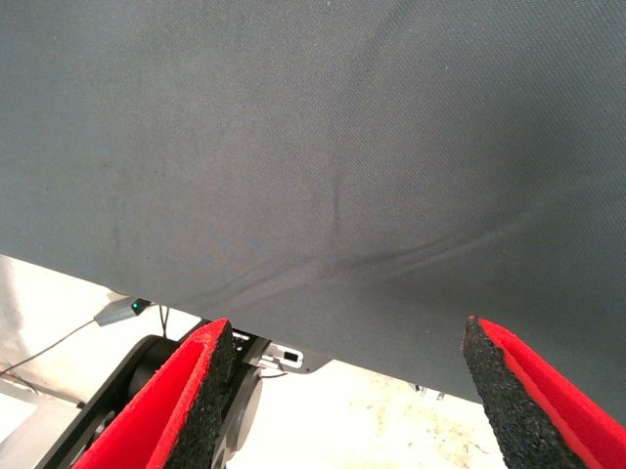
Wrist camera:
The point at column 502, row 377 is 9.1 cm above the table.
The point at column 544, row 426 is 10.4 cm above the table.
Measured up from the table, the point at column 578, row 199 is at 0.0 cm.
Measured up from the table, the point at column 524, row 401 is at 9.9 cm.
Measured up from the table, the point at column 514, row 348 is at 8.6 cm.
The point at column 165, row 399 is 11.4 cm above the table.
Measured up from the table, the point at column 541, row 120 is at 0.0 cm.
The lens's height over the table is 15.7 cm.
